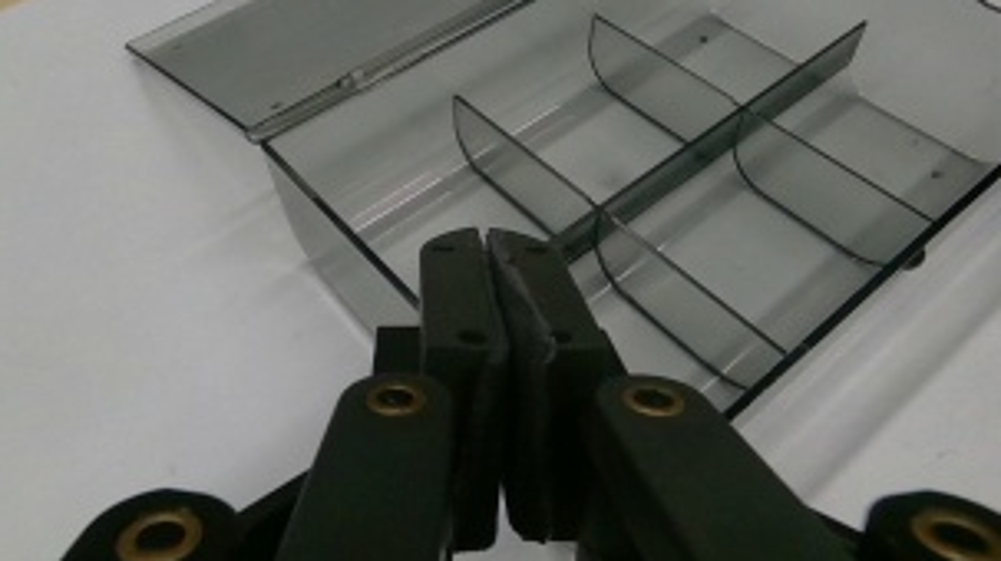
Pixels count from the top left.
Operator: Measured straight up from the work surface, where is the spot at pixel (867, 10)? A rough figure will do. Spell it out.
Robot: Thirty millimetres.
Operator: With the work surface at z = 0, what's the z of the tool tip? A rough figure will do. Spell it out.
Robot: Seventy-two millimetres.
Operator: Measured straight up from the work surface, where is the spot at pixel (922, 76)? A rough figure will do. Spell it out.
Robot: Eighteen millimetres.
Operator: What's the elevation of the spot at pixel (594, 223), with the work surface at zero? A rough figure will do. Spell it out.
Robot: Twenty-one millimetres.
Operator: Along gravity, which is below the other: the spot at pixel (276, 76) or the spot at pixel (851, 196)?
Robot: The spot at pixel (276, 76).
